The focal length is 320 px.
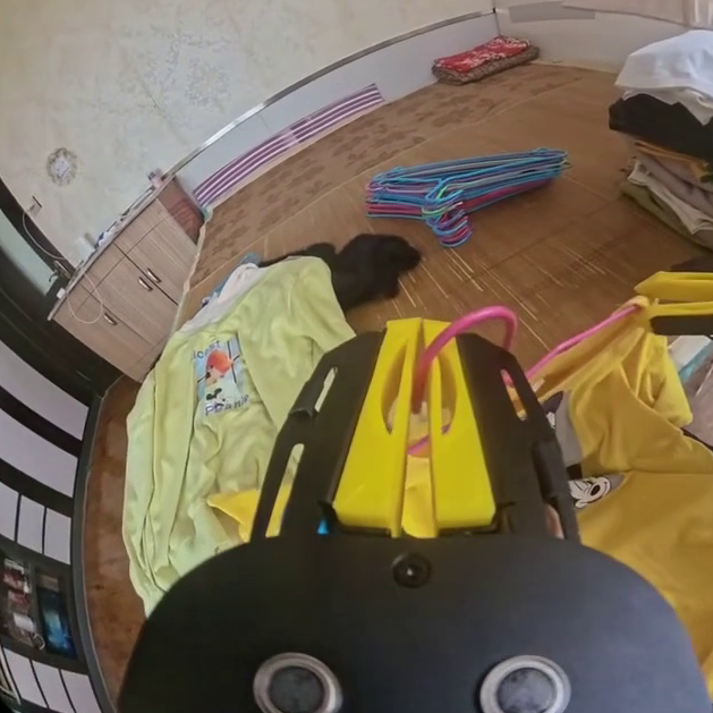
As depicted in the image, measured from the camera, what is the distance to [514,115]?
0.88 metres

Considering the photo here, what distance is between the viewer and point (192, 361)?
73.5cm

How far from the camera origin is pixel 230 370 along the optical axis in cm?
68.8

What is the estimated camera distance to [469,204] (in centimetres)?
63.5

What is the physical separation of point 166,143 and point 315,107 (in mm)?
1006

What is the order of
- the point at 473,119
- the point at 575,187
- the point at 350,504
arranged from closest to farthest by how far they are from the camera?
the point at 350,504 → the point at 575,187 → the point at 473,119

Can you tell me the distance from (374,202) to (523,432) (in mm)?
850

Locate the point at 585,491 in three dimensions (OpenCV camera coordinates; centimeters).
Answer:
(25.1, 16.5, 28.8)

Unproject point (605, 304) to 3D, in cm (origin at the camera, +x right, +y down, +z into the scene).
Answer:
(37.9, -7.2, 38.5)

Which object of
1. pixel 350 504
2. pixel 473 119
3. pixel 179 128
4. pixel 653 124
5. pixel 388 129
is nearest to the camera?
pixel 350 504

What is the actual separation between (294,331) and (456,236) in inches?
14.77

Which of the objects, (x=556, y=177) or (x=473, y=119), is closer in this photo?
(x=556, y=177)

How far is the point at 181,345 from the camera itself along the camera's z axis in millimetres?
809

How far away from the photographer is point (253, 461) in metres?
0.51

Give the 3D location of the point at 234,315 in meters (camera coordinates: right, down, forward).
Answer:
(-0.297, -0.091, 0.751)

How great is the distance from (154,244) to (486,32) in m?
2.62

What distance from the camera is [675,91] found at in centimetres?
18.7

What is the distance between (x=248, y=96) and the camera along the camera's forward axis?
153.5cm

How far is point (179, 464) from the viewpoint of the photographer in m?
0.60

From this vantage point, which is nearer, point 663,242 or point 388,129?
point 663,242

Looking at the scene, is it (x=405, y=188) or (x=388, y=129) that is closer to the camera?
(x=405, y=188)

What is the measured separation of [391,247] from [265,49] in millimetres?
1869

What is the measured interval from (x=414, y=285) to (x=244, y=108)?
188.2cm
